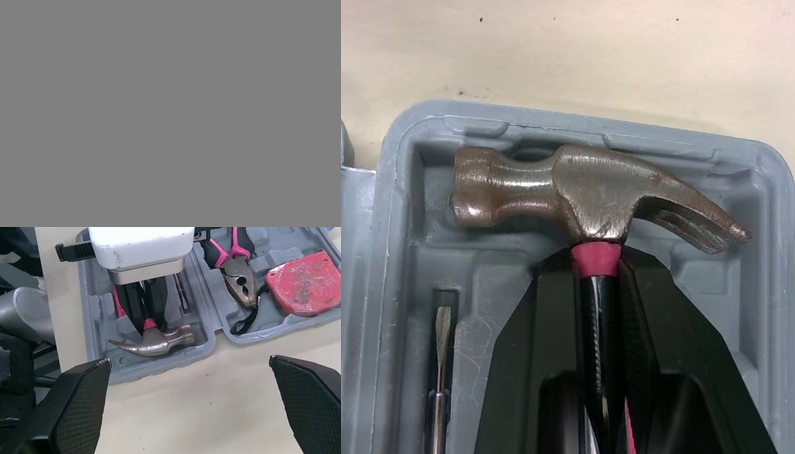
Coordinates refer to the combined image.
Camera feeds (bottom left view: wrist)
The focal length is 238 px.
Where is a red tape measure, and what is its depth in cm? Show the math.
Location: (305, 277)
Edges: (274, 299), (340, 273)
Apparent span = √((340 - 274)² + (299 - 273)²) = 71 px
Actual span ≈ 6.0 cm
Depth = focal length · actual span / apparent span = 238 · 6.0 / 71 = 20.1 cm
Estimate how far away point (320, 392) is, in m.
0.07
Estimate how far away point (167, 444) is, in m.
0.20
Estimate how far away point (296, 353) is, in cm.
21.1
